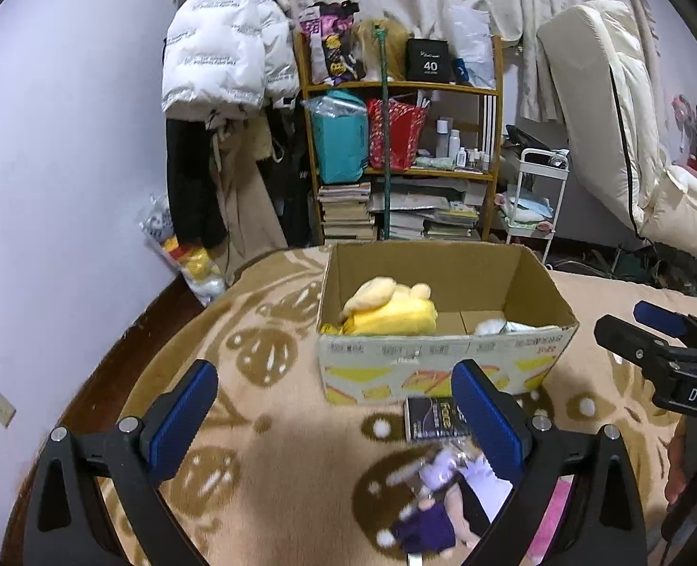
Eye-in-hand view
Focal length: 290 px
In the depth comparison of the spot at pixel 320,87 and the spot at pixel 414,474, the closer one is the spot at pixel 414,474.
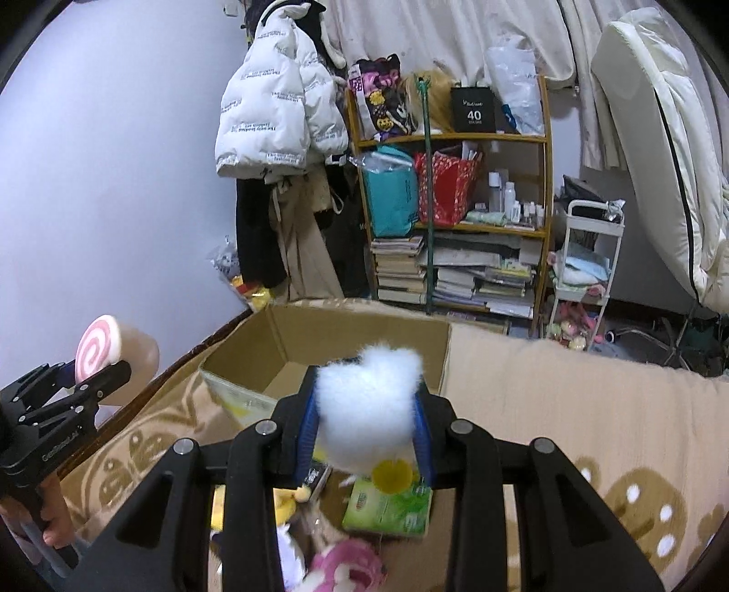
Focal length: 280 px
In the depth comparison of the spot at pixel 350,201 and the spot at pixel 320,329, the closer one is the spot at pixel 320,329.
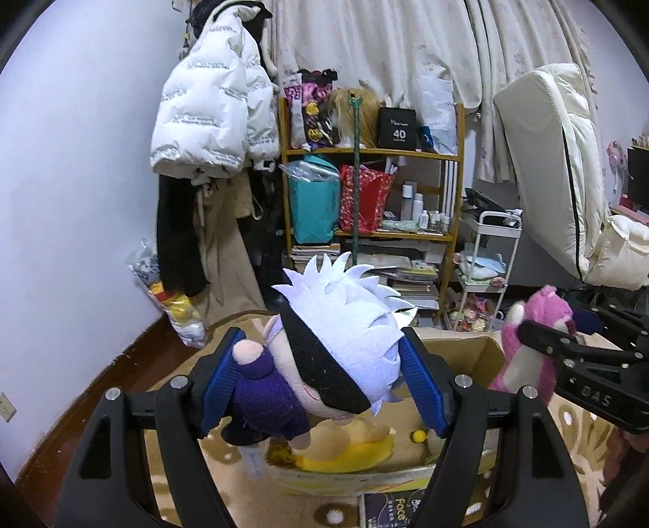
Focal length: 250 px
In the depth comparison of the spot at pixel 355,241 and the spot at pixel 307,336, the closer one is the spot at pixel 307,336.
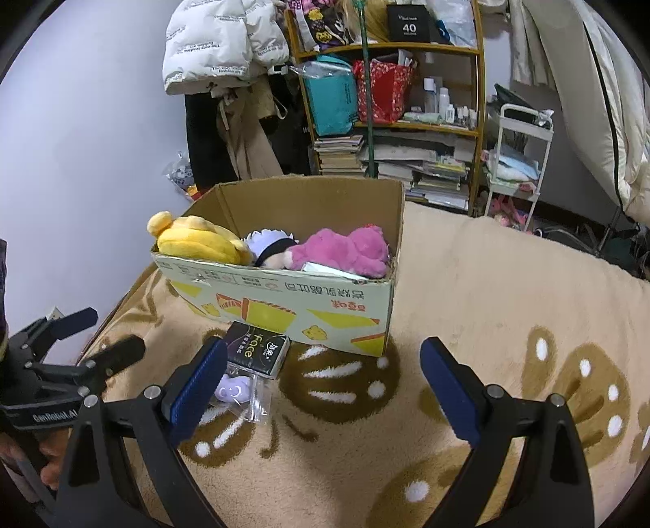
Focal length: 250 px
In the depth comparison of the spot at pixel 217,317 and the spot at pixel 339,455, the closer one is the spot at pixel 339,455.
